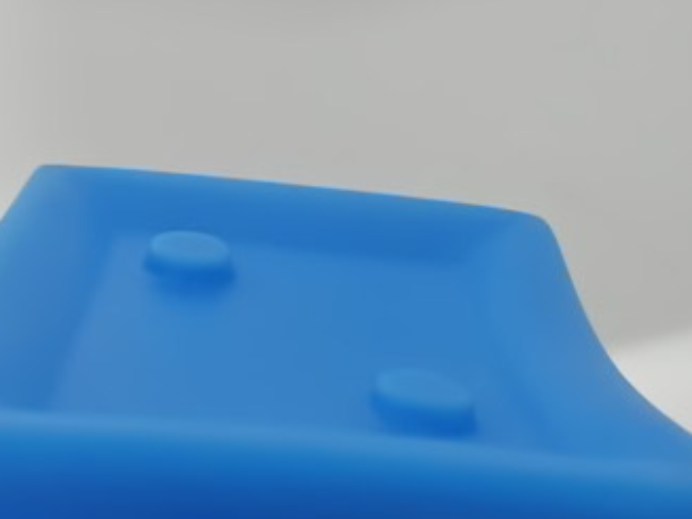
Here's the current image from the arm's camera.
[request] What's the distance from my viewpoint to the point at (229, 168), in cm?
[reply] It's about 16.1 cm away.
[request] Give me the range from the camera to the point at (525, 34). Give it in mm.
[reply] The point at (525, 34) sits about 155 mm away.
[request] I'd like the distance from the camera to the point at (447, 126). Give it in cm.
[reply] Around 16.0 cm.
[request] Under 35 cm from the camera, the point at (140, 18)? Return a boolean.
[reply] true
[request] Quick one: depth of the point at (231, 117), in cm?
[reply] It's about 15.8 cm away.
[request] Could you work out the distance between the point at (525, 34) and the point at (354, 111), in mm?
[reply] It's about 27 mm.
